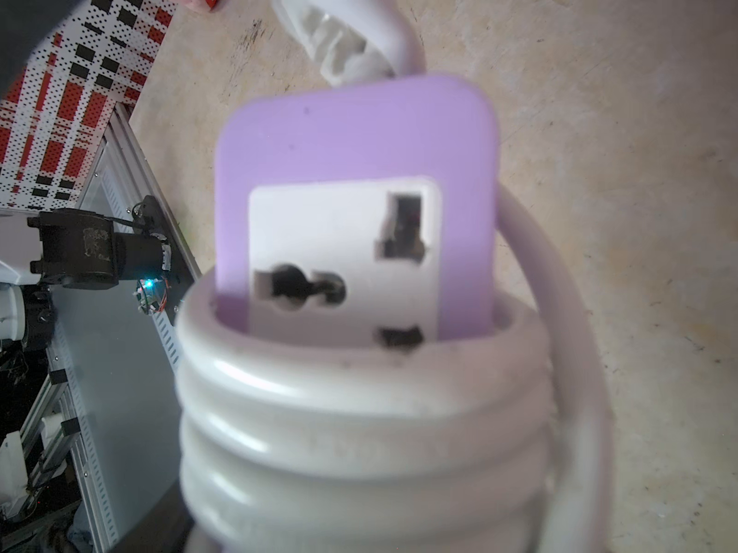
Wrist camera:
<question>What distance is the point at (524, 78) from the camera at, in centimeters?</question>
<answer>23.9 centimeters</answer>
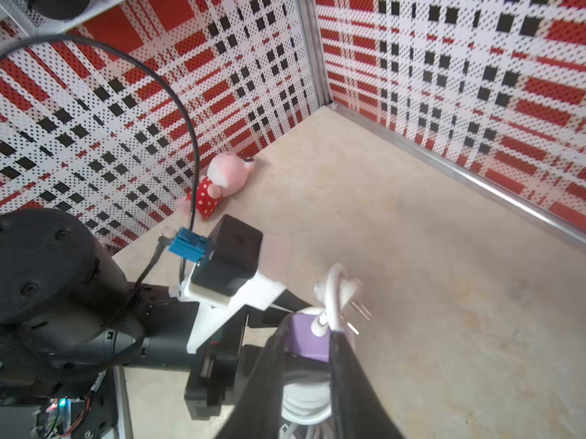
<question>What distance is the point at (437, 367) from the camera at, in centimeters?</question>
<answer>33.4 centimeters</answer>
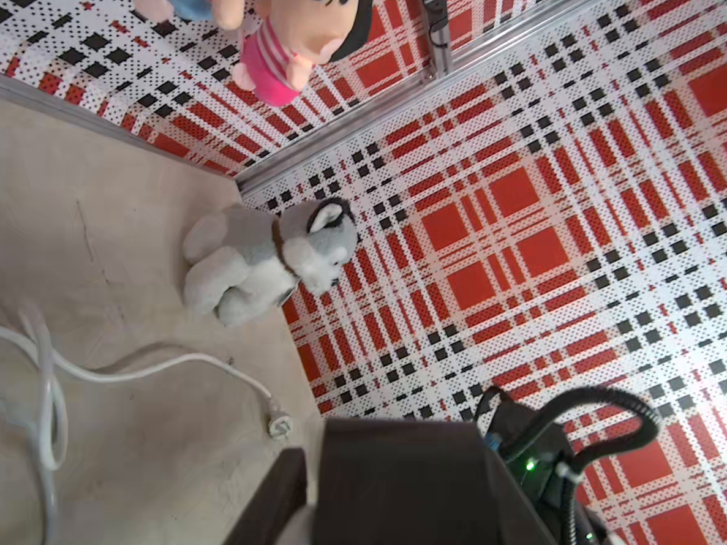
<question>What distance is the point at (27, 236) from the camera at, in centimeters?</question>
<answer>38.8 centimeters</answer>
